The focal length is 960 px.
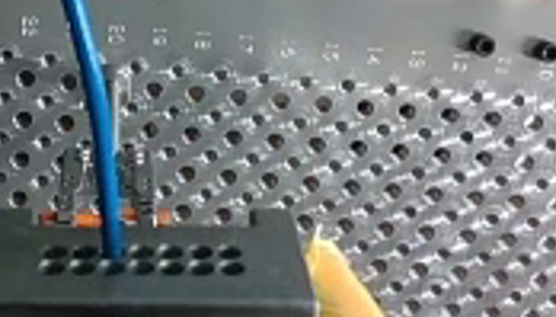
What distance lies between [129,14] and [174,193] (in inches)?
3.56

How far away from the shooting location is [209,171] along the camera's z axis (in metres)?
0.461

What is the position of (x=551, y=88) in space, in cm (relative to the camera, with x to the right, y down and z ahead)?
(12.5, -3.3, 47.5)

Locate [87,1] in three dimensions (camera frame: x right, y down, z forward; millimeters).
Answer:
(-85, -71, 426)

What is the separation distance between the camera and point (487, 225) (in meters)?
0.494

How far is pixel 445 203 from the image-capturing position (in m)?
0.486

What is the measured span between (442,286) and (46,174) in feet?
0.673

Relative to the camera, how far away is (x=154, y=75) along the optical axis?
442mm

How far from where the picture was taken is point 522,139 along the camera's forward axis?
18.93 inches

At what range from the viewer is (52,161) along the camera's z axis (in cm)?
44.8

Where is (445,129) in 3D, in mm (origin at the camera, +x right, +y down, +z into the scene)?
(78, -14, 473)

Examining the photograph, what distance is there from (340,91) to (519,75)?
0.083 metres

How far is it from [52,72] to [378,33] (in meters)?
0.151

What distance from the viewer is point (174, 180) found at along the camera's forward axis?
461 millimetres

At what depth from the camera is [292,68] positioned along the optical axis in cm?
45.2

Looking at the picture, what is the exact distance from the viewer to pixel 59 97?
0.438 m
